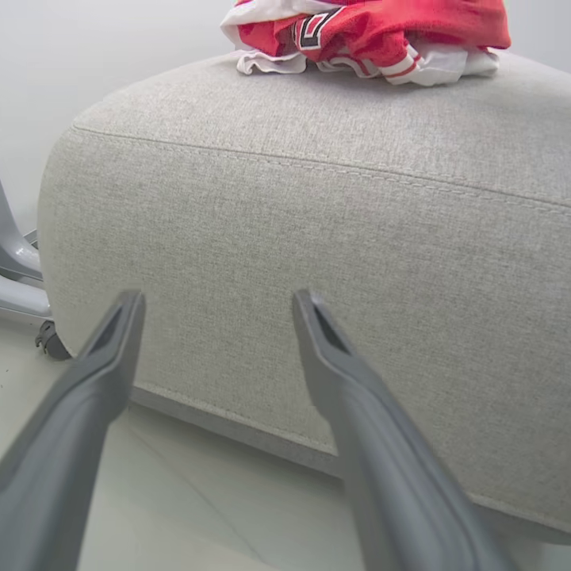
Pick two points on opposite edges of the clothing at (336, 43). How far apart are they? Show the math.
Actual span ≈ 22.2 cm
Opposite edges: (232, 43), (510, 43)
Apparent span = 510 − 232 = 278 px
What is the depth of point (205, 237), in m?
0.248
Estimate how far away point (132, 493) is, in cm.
39.0
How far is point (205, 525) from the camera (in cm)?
36.9
